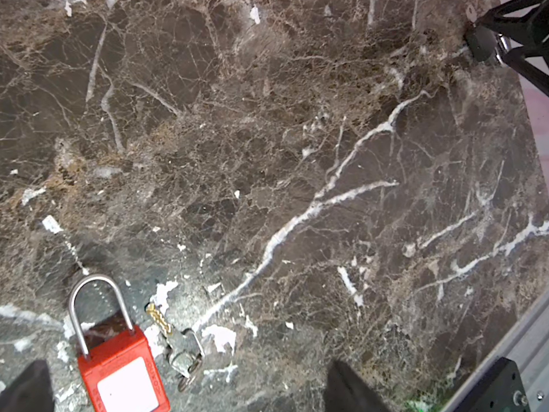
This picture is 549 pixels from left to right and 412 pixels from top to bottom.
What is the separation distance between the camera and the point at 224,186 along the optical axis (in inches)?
10.29

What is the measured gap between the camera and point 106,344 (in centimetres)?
21.5

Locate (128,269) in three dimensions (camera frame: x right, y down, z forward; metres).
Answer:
(-0.090, 0.037, 0.225)

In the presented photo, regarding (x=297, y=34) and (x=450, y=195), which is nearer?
(x=297, y=34)

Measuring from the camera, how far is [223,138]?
10.16 inches

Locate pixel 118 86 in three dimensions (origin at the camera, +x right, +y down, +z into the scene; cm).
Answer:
(-9.4, -6.7, 21.2)

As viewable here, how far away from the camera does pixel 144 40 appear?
220 millimetres

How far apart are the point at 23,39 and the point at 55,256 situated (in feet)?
0.376

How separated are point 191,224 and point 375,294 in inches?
7.00

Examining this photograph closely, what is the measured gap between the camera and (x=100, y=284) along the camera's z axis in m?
0.216

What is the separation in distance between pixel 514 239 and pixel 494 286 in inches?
2.13

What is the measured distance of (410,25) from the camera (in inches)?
14.28

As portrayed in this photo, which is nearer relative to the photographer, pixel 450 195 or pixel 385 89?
pixel 385 89

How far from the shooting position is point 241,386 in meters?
0.280

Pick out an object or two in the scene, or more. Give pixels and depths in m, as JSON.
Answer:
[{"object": "red padlock", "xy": [126, 391], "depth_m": 0.211}]

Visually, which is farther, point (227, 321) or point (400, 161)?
point (400, 161)

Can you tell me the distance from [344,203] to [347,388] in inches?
9.50

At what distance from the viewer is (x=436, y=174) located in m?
0.393
